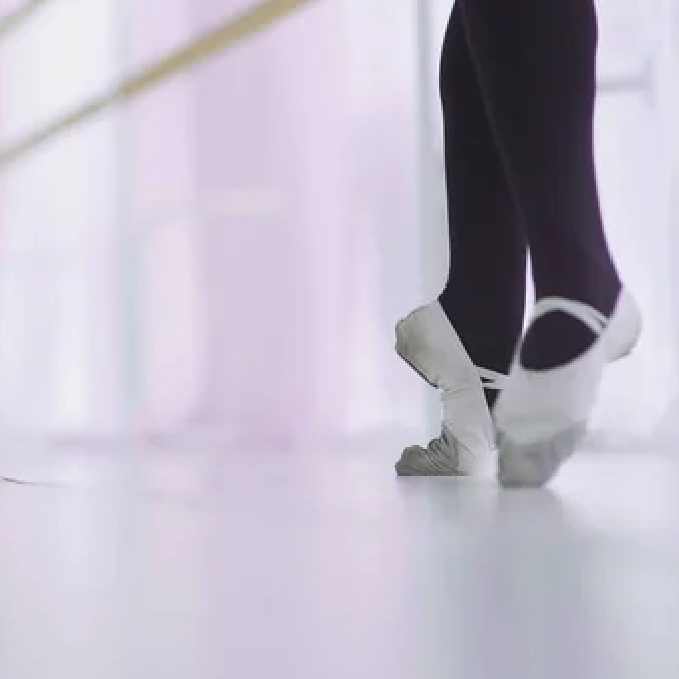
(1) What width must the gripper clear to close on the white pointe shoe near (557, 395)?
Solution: Something like 0.3 feet.
